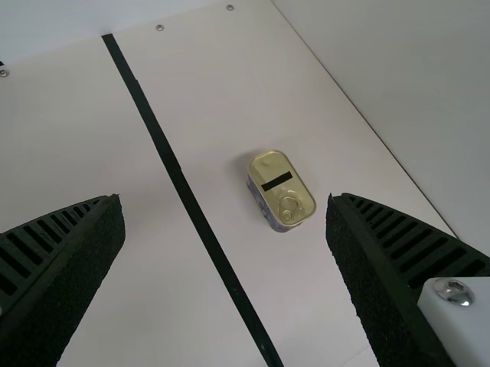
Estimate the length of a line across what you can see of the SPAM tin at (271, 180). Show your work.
Real span: about 10.3 cm
Edge pixels: (256, 156), (299, 224)
Span in the image = sqrt((299 - 256)^2 + (224 - 156)^2) = 80 px
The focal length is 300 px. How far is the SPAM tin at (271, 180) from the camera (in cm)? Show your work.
Distance from the camera = focal length * real span / span in the image = 300 * 10.3 / 80 = 38.6 cm
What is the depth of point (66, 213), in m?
0.098
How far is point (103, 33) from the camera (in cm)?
51.0
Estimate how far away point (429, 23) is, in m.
0.337
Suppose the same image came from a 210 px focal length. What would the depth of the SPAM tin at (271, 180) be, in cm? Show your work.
Distance from the camera = focal length * real span / span in the image = 210 * 10.3 / 80 = 27.0 cm
